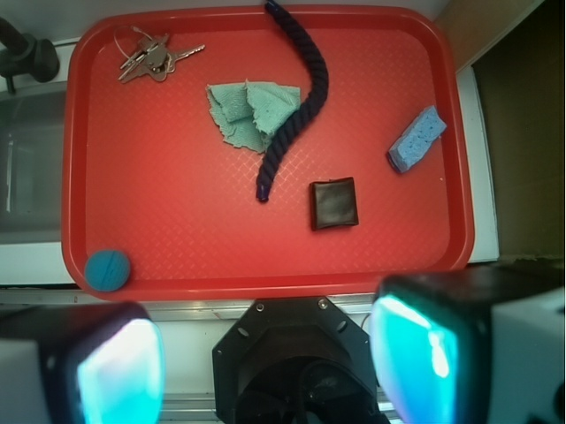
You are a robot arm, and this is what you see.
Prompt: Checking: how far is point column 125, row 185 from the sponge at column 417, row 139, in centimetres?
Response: 31 cm.

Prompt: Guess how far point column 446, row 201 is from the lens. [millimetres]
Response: 303 mm.

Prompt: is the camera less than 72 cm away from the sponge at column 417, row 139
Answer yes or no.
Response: Yes.

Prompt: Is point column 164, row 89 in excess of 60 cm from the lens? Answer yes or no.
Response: No.

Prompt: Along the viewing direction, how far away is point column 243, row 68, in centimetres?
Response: 31 cm.

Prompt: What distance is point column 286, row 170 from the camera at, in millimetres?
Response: 301 mm.

